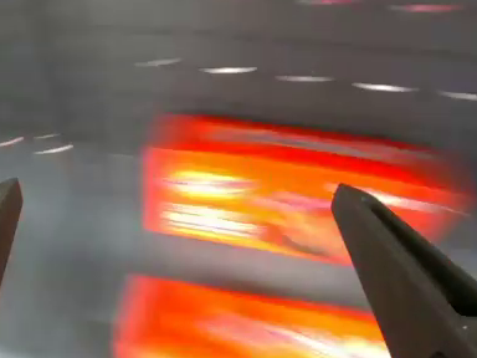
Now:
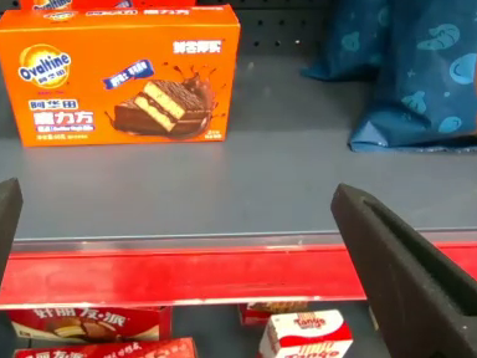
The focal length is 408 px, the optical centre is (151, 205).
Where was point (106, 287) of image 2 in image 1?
out of view
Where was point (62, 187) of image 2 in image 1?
out of view
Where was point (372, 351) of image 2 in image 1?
out of view
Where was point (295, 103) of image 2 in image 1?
out of view
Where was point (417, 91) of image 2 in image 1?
out of view
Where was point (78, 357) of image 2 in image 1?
out of view
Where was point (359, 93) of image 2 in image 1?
out of view
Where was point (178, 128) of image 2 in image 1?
out of view
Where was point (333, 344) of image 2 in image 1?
out of view
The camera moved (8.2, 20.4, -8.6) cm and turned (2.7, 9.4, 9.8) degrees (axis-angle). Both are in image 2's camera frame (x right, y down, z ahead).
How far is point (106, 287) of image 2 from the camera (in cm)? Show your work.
Same point in image 1: out of view, so can't triangulate
Depth by eye ~ 27.0 cm
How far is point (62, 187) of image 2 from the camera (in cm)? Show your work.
Same point in image 1: out of view, so can't triangulate
Depth by eye ~ 30.2 cm
